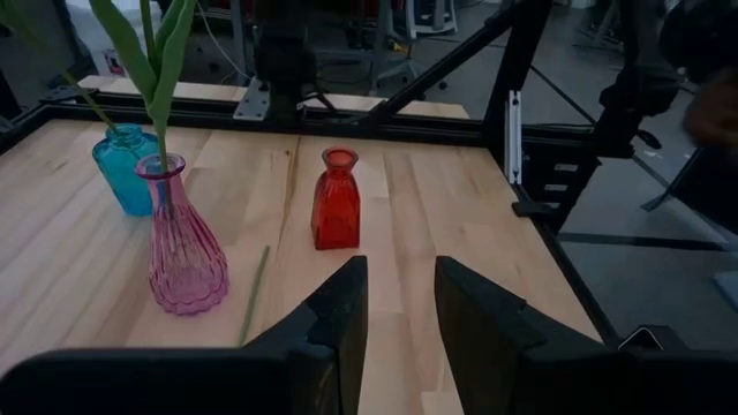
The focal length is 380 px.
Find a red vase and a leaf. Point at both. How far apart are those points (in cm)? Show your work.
Red vase: pixel (337, 203), depth ≈ 40.2 cm
Leaf: pixel (119, 29), depth ≈ 18.4 cm
Difference across the image ≈ 12.1 cm
Depth difference = 40.2 − 18.4 = 21.8 cm
Total distance = √(difference across the image² + depth difference²) = √(12.1² + 21.8²) = 24.9 cm
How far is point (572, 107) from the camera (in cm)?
325.5
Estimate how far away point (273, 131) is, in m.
0.627
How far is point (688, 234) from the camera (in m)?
2.029
